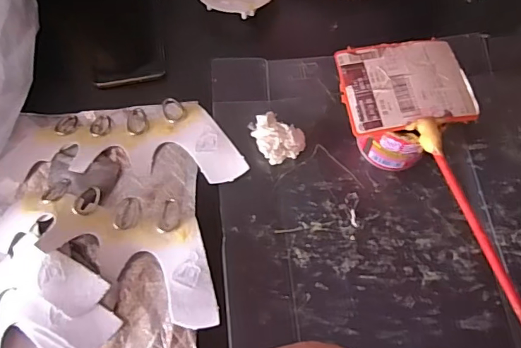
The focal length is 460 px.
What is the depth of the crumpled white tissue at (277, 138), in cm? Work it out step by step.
Edge pixels: (257, 115), (294, 159)
Real size ~ 5.3 cm
Size in the image = sqrt((294 - 257)**2 + (159 - 115)**2) = 57 px
Depth = focal length * real size / size in the image = 460 * 5.3 / 57 = 42.8 cm
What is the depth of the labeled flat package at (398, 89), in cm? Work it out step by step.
Edge pixels: (341, 98), (468, 80)
Real size ~ 10.4 cm
Size in the image = sqrt((468 - 341)**2 + (98 - 80)**2) = 128 px
Depth = focal length * real size / size in the image = 460 * 10.4 / 128 = 37.4 cm
